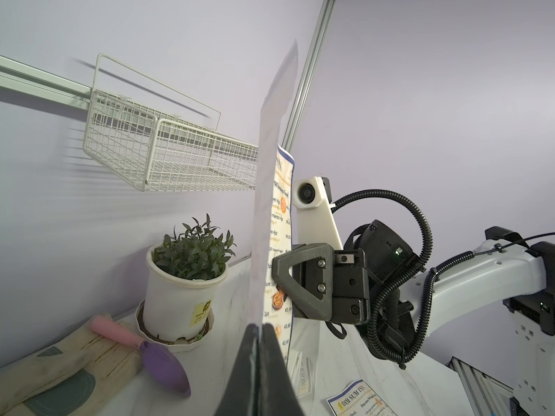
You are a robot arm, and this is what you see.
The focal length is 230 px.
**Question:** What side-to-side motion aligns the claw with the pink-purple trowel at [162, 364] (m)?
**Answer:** Close to 0.165 m to the left.

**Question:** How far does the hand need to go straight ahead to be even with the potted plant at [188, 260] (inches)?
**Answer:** Close to 11.4 in.

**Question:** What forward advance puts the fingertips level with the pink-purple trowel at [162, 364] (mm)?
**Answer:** 171 mm from the fingertips.

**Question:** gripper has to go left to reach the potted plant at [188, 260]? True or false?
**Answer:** true

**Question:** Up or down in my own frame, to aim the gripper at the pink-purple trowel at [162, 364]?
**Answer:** Move down.

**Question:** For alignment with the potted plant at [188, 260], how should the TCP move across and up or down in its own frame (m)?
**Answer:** Go 0.141 m to the left and 0.201 m down.

